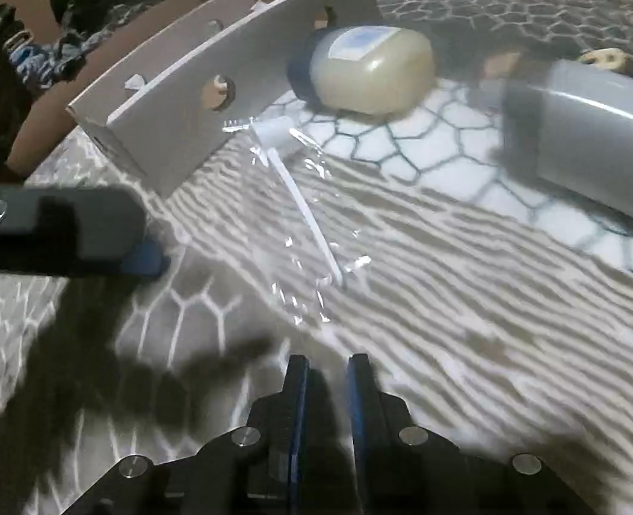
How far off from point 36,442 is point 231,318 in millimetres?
154

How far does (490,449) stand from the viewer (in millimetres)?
96

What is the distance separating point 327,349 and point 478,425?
6.1 cm

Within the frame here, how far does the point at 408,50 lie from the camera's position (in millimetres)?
177

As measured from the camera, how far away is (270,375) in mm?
136

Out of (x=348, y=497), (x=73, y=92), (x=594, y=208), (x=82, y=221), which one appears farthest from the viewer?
(x=73, y=92)

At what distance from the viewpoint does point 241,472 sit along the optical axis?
0.225 ft

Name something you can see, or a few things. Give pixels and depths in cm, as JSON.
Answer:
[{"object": "grey pump bottle", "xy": [605, 146], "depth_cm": 10.1}, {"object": "wrapped white plastic spoon", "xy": [305, 205], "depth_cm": 18.1}, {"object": "blue lid", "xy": [304, 77], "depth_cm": 20.5}, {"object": "white cardboard box", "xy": [238, 67], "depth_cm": 22.1}]

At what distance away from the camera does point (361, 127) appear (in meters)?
0.204

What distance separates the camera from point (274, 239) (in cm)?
17.6

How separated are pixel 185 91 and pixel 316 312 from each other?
0.159m

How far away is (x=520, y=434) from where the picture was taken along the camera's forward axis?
0.095 m

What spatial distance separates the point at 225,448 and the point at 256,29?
24.3 cm

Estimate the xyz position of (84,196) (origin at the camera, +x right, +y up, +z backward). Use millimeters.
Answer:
(-57, 15, -78)

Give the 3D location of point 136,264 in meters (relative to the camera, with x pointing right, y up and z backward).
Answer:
(-0.094, -0.003, -0.178)

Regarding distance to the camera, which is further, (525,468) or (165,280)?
(165,280)

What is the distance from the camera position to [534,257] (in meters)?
0.127

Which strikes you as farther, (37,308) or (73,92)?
(73,92)
